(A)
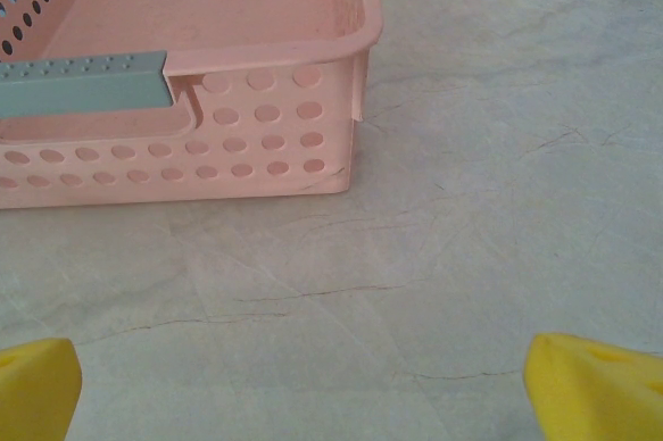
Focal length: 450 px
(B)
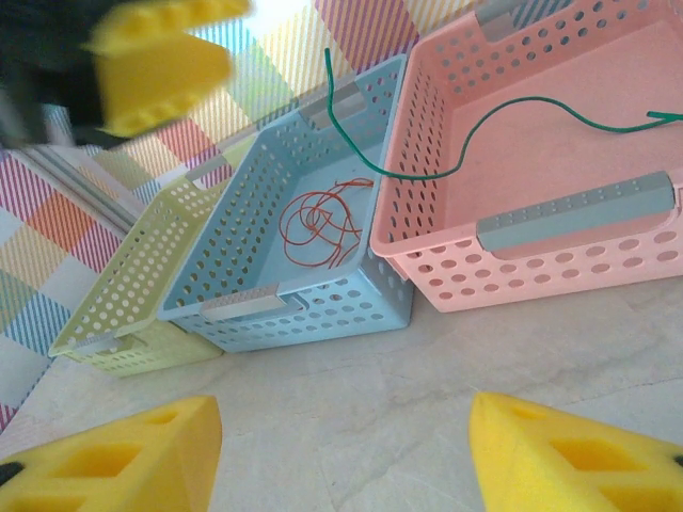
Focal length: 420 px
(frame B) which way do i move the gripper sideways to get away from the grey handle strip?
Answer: left
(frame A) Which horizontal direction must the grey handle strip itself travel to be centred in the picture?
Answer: right
